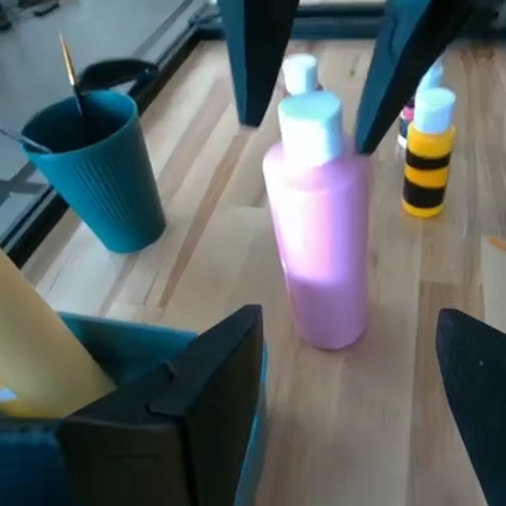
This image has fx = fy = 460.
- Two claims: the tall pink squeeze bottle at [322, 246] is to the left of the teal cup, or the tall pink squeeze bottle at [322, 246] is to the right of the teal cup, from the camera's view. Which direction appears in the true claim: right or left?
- right
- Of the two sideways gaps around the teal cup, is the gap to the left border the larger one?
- no
